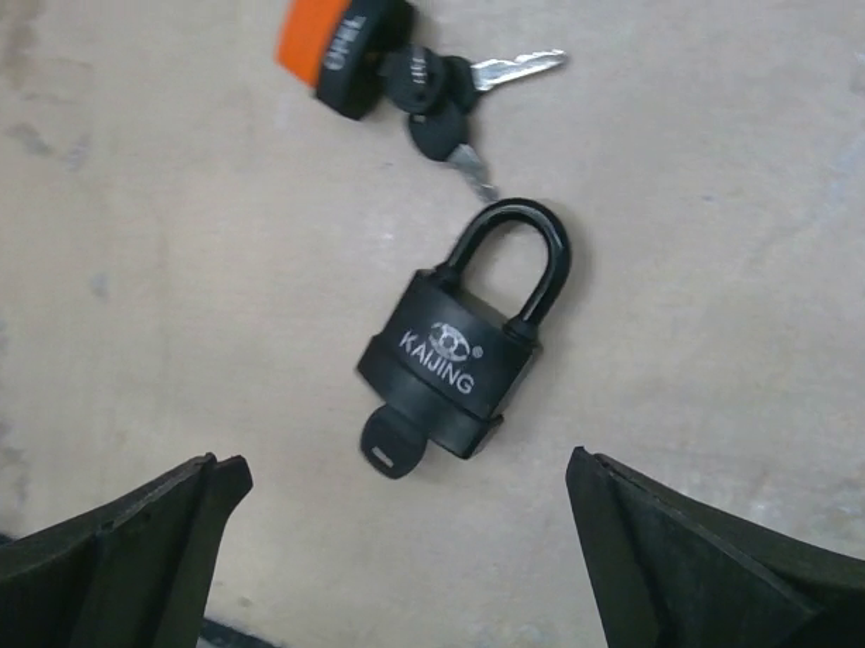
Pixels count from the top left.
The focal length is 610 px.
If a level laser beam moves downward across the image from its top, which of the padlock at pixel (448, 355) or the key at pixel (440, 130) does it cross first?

the key

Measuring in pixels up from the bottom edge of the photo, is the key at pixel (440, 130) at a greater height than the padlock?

yes

